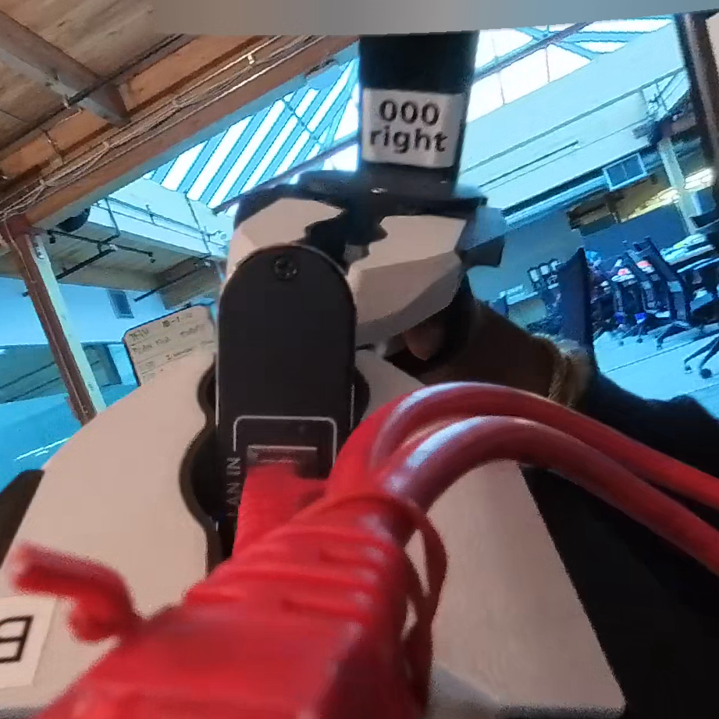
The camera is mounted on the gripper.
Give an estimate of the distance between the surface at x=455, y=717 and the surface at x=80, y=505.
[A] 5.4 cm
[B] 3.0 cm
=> [A]
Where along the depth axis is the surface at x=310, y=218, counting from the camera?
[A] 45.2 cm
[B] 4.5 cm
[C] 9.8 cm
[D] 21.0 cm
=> [D]
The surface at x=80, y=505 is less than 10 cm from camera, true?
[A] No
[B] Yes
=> [B]
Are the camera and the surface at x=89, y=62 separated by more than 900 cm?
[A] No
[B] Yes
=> [A]
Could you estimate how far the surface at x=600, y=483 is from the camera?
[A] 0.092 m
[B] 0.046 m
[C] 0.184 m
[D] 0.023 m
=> [A]
